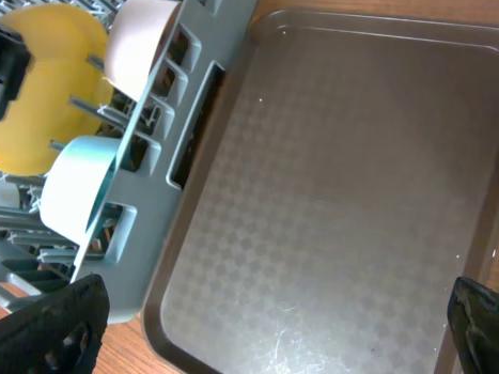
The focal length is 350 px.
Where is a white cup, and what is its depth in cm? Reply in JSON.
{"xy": [80, 174], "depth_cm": 31.0}
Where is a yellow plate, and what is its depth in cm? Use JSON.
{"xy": [61, 31], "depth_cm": 34.9}
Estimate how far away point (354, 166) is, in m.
0.341
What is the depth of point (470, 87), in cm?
31.9
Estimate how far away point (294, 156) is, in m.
0.365
